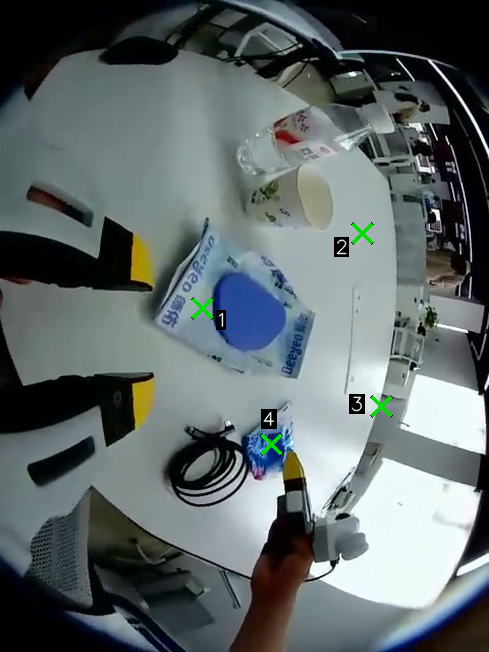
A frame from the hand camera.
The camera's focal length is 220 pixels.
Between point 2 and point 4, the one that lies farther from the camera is point 2.
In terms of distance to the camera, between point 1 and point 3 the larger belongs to point 3.
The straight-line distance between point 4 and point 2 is 52cm.
